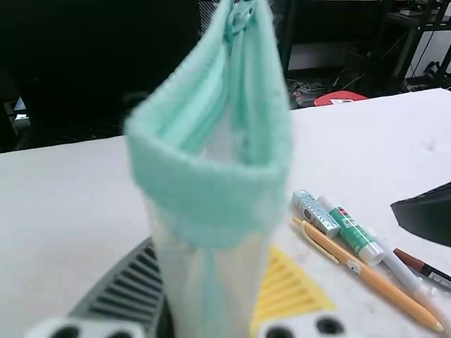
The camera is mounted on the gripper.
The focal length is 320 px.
**Question:** Compared with the left side of the image, does the right side show more or less of the eraser?
**Answer:** more

**Question:** To set a cup down right next to the eraser, which side of the image should it go on, right or left?
**Answer:** right

